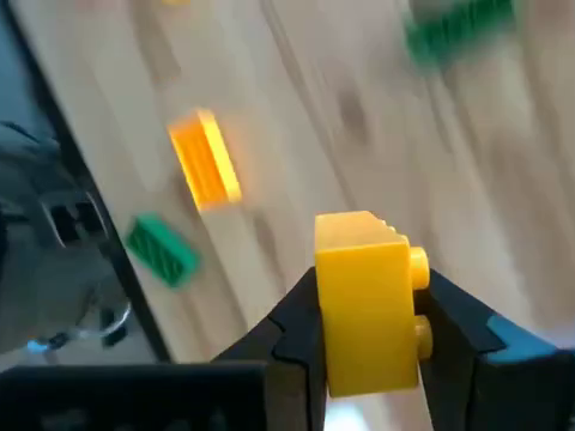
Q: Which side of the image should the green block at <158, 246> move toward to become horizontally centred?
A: right
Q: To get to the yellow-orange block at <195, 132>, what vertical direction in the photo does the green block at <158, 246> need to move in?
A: up
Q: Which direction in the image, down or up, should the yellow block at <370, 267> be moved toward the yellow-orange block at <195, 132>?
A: up
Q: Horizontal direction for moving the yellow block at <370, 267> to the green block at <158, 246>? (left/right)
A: left
